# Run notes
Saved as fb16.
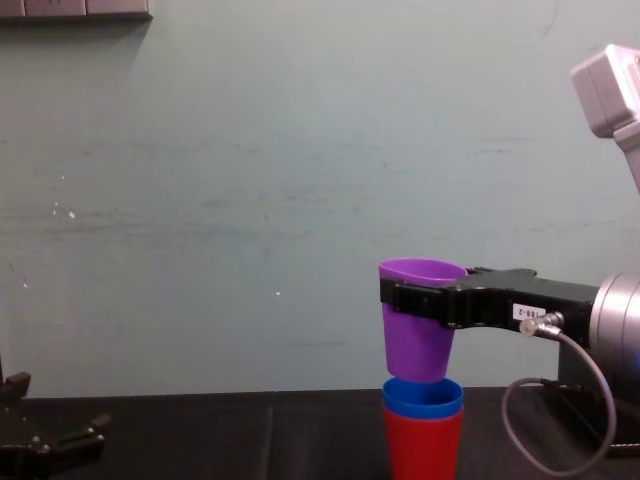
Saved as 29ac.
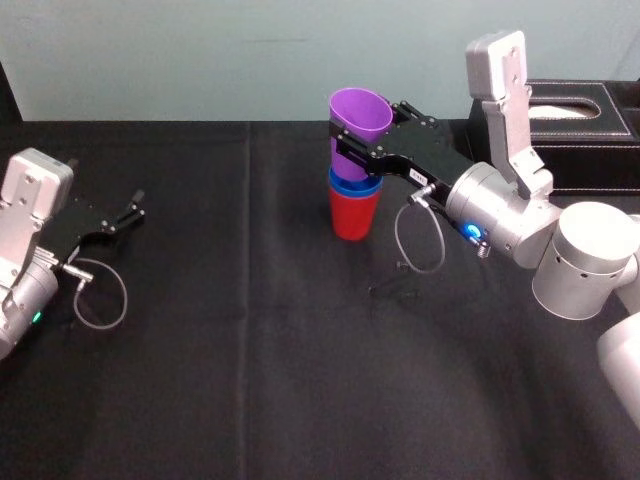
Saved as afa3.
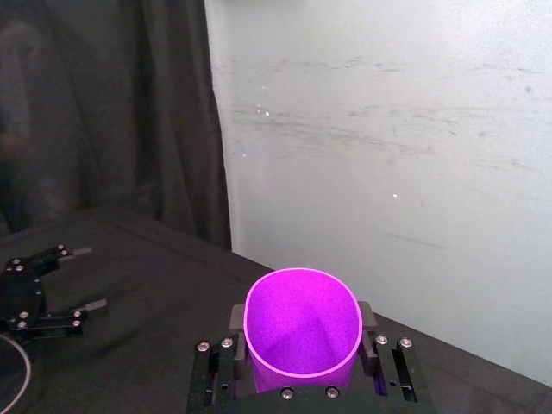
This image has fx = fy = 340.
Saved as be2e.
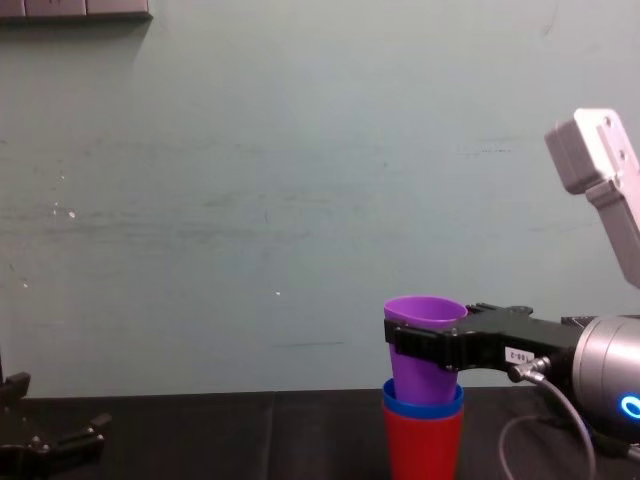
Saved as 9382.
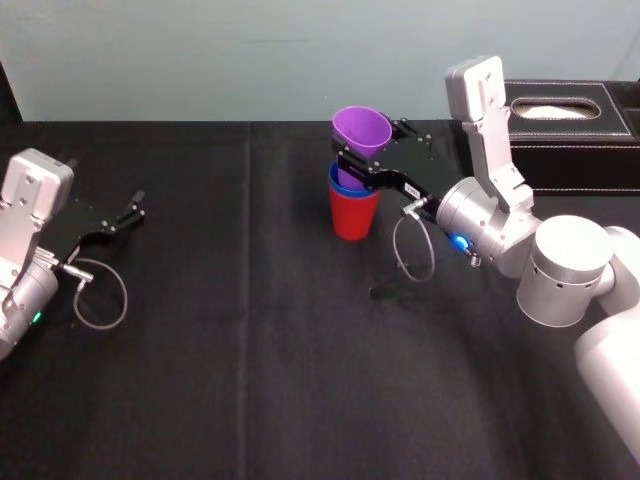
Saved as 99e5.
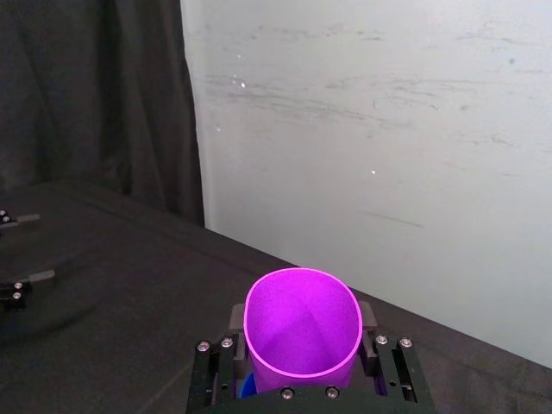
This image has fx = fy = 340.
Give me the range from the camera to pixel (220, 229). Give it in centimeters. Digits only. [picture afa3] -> 95.1
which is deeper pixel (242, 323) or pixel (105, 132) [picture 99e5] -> pixel (105, 132)
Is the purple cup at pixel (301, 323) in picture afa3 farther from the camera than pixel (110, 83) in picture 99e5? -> nope
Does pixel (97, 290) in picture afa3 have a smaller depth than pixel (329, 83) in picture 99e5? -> yep
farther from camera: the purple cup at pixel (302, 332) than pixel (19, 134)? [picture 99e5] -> nope
